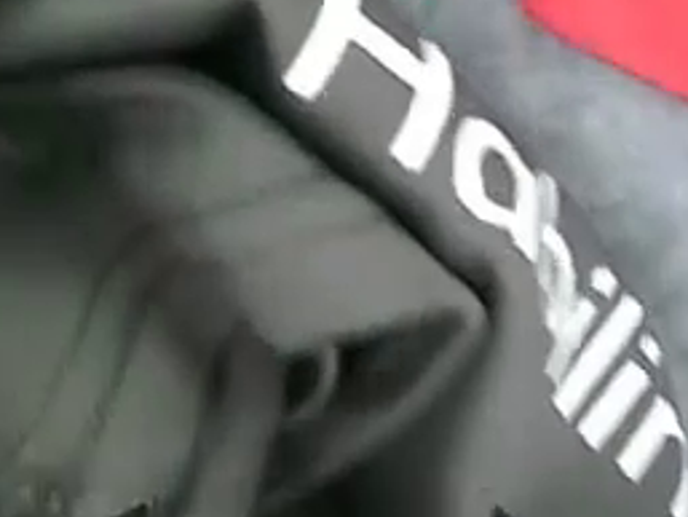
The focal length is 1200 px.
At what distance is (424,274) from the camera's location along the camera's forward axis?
0.137 metres

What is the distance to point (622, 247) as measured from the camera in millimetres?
186

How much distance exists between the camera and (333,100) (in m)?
0.136

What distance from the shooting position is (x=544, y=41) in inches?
7.13
